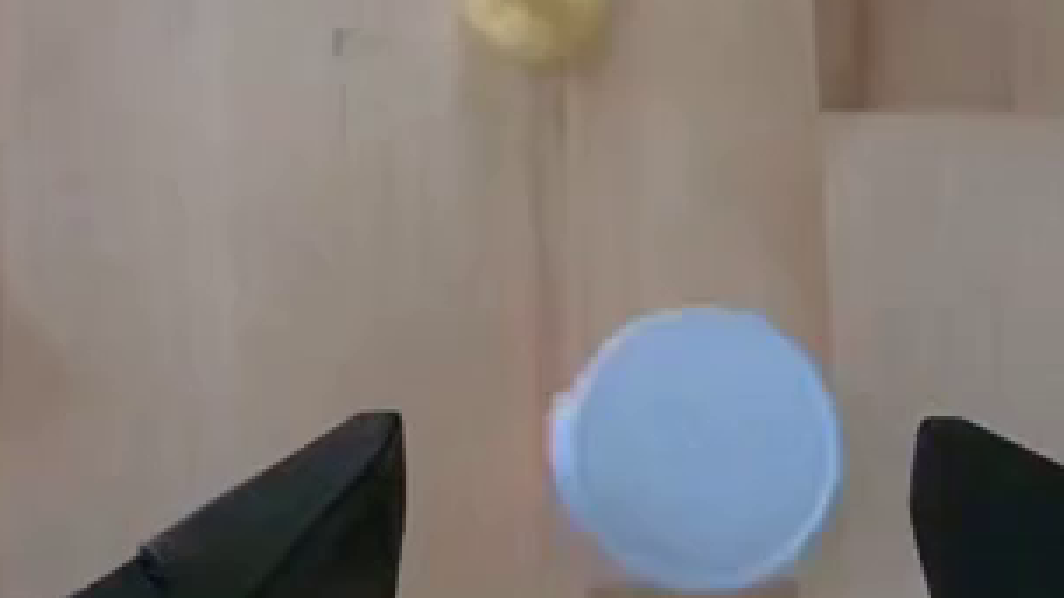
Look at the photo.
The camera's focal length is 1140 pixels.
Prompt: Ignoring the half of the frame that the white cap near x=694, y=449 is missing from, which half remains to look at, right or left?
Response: Right

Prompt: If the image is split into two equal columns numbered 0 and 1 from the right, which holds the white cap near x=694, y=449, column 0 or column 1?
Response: Column 0

